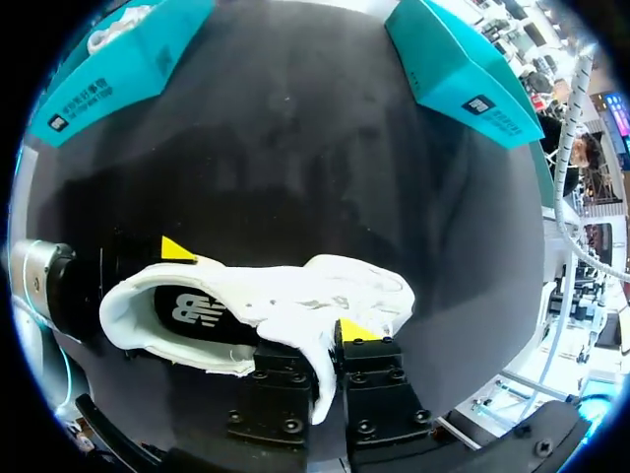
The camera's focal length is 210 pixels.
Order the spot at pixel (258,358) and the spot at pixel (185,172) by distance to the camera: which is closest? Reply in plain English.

Looks like the spot at pixel (258,358).

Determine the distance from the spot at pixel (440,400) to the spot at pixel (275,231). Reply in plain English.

The distance is about 45.5 centimetres.

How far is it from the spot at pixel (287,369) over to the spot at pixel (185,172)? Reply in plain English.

About 23.1 centimetres apart.

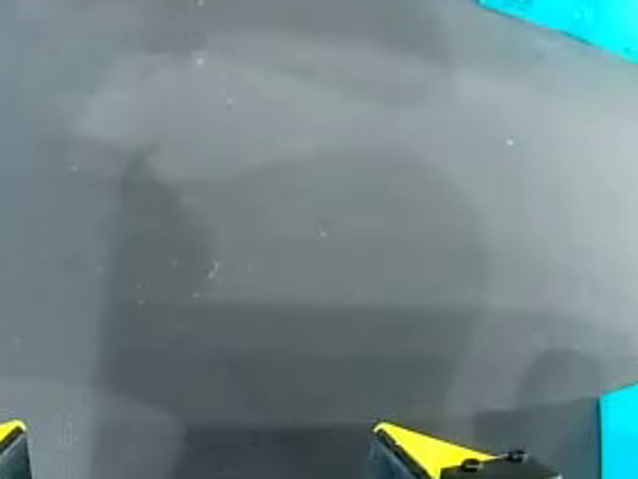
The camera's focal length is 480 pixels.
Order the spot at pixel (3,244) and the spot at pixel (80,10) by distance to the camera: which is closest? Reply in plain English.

Looks like the spot at pixel (3,244).

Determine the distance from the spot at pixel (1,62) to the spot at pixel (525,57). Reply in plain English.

The distance is about 50.8 centimetres.

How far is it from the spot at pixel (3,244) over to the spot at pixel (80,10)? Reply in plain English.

About 23.6 centimetres apart.

